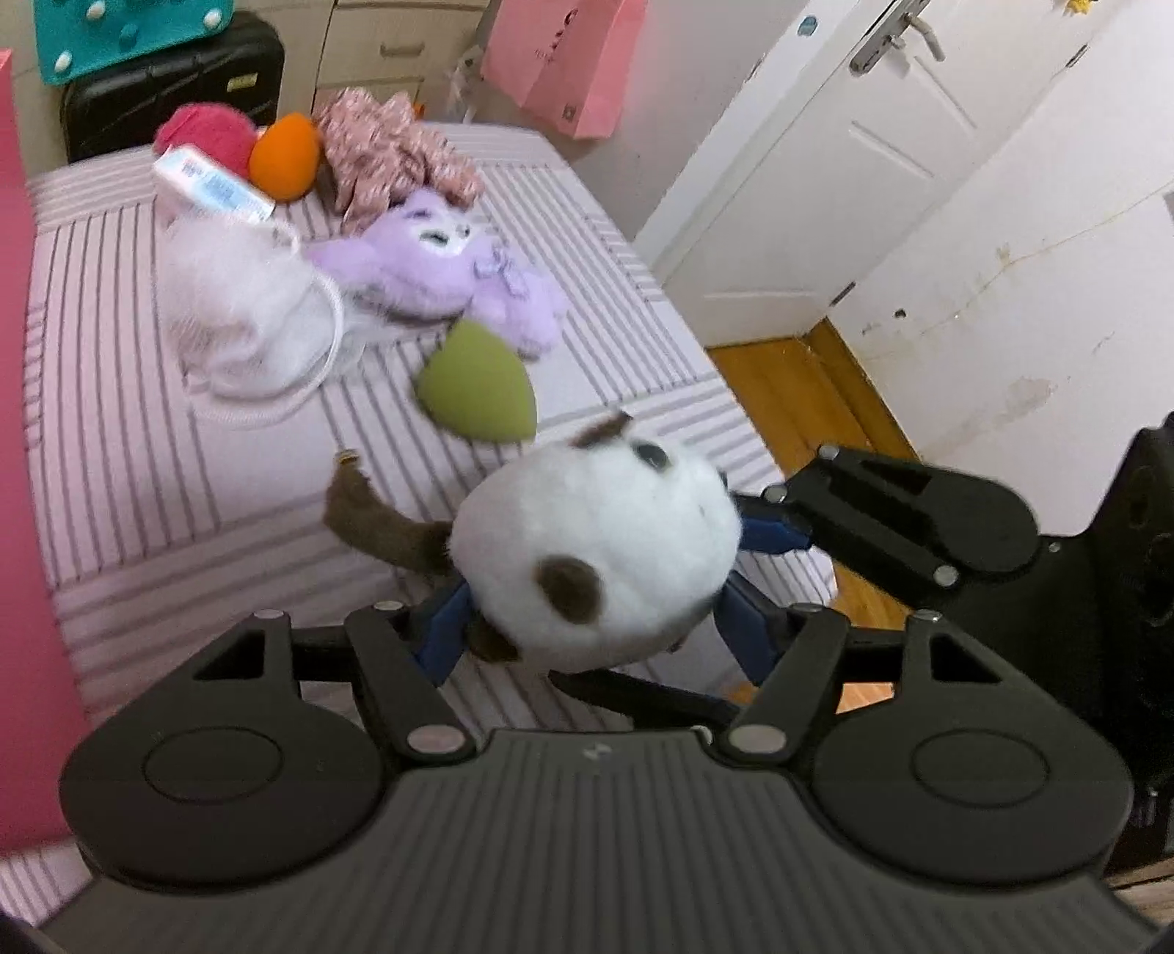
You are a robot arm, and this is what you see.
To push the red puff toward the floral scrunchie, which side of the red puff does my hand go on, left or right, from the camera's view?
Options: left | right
left
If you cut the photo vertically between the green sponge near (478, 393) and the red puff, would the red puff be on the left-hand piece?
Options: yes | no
yes
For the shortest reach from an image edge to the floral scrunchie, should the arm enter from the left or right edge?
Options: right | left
left
